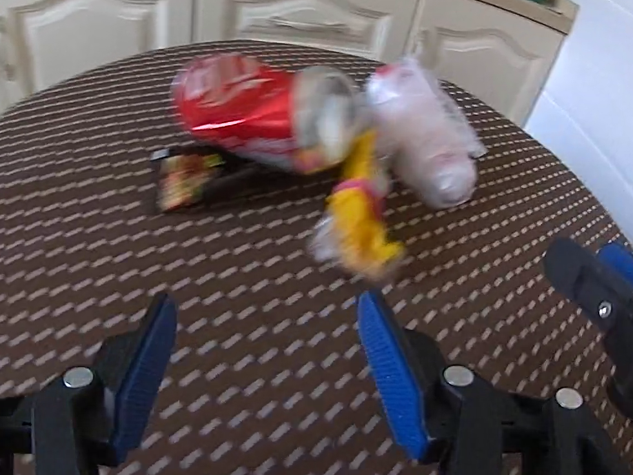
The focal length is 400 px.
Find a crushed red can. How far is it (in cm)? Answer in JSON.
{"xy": [278, 117], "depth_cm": 18.7}
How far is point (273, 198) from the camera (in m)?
0.23
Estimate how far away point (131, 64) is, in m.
0.34
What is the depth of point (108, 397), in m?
0.07
